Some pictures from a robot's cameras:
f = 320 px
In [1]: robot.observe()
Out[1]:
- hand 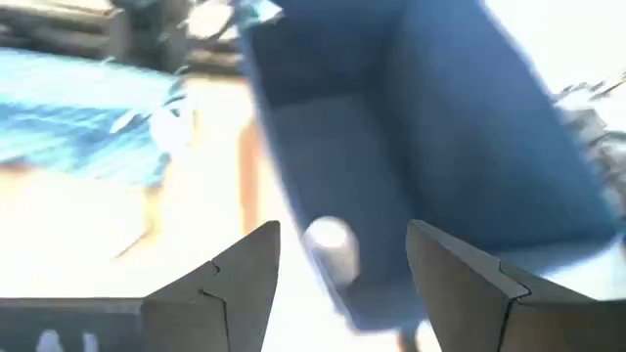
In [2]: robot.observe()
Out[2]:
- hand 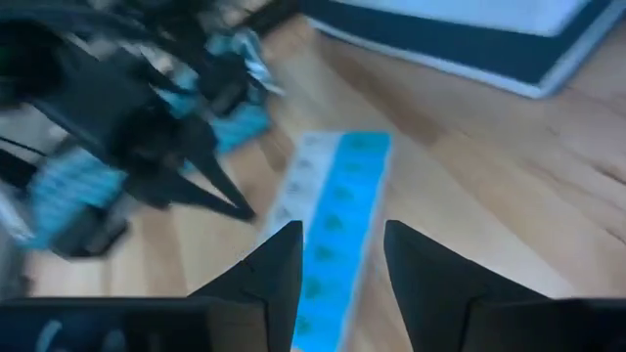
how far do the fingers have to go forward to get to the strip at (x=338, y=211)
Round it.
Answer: Approx. 14 cm.
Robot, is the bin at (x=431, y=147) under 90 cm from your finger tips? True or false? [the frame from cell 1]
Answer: True.
